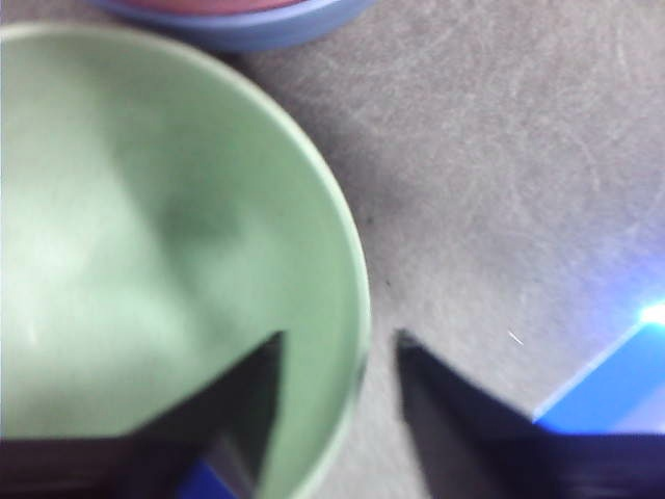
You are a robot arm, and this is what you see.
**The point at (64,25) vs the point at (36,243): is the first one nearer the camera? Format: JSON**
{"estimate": true}

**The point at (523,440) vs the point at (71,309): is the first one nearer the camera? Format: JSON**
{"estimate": true}

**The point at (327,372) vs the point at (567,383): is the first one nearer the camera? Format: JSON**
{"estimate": true}

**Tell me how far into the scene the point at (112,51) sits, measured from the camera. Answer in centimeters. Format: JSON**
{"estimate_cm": 12.4}

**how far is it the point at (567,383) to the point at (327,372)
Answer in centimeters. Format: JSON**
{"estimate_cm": 12.0}

